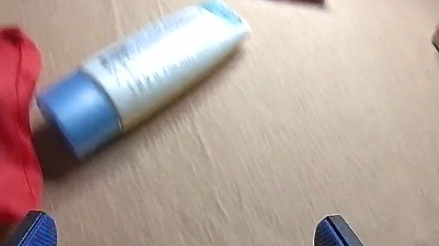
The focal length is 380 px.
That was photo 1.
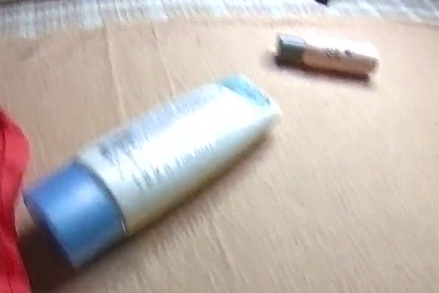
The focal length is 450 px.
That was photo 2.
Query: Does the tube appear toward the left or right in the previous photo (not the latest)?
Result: left
